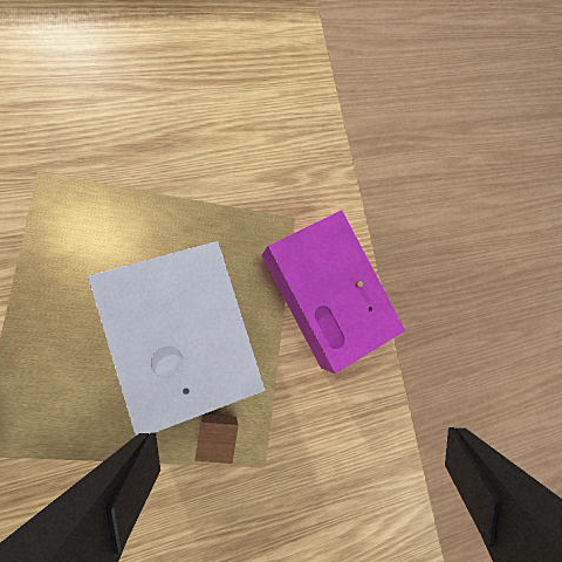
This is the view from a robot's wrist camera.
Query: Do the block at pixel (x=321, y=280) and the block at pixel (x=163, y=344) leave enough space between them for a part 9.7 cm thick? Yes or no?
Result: No
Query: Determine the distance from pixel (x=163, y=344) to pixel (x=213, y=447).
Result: Approximately 11.3 cm
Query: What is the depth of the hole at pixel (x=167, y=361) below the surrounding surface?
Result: Approximately 0.4 cm
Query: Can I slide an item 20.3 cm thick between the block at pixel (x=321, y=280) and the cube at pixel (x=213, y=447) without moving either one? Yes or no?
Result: No
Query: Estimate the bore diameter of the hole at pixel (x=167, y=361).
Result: Approximately 2.6 cm
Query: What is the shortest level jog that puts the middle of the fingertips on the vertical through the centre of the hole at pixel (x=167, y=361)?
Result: Approximately 6.0 cm
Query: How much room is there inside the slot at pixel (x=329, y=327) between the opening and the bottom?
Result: Approximately 0.5 cm
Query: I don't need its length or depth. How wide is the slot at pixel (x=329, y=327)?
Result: Approximately 1.8 cm
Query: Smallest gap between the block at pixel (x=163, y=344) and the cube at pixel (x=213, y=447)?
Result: Approximately 1.4 cm
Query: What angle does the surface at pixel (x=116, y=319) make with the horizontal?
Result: Approximately 0°
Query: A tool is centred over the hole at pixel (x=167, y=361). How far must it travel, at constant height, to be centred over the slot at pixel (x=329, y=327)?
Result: Approximately 15.0 cm
